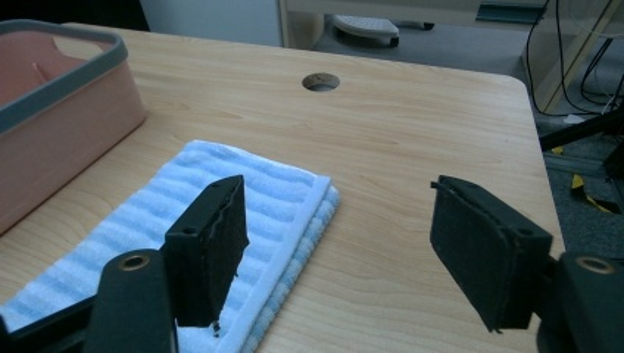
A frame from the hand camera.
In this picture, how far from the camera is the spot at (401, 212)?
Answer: ~0.262 metres
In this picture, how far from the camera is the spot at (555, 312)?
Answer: ~0.062 metres
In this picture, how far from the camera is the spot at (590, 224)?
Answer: ~0.943 metres
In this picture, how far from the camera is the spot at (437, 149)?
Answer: ~0.316 metres
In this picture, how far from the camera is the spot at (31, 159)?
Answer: ~0.261 metres
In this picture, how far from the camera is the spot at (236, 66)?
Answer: ~0.454 metres
